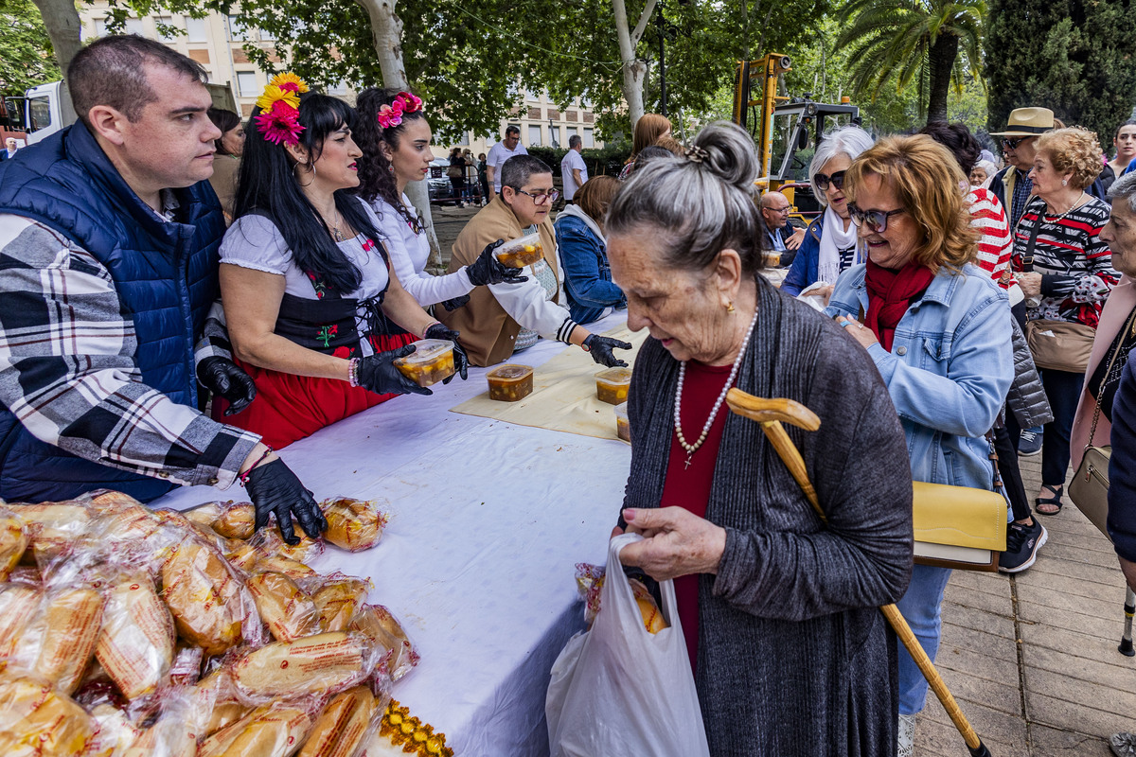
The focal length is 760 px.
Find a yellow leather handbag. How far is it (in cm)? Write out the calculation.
Pixel: (958, 527)
Endpoints: (913, 505), (1004, 548)
Span in pixels = √((1004 - 913)² + (548 - 505)²) = 101 px
True span ≈ 20.4 cm
Distance from the camera = focal length · true span / span in pixels = 760 · 20.4 / 101 = 153.5 cm
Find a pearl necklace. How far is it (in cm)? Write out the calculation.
Pixel: (717, 402)
Endpoints: (683, 468), (756, 311)
Span in pixels = √((756 - 683)² + (468 - 311)²) = 173 px
True span ≈ 29.5 cm
Distance from the camera = focal length · true span / span in pixels = 760 · 29.5 / 173 = 129.6 cm
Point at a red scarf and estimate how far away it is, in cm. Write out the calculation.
Pixel: (892, 296)
Endpoints: (874, 333), (910, 262)
Span in pixels = √((910 - 874)² + (333 - 262)²) = 80 px
True span ≈ 18.1 cm
Distance from the camera = focal length · true span / span in pixels = 760 · 18.1 / 80 = 172.0 cm
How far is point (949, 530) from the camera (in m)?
1.52
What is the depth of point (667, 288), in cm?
117.7
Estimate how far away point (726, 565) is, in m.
1.15
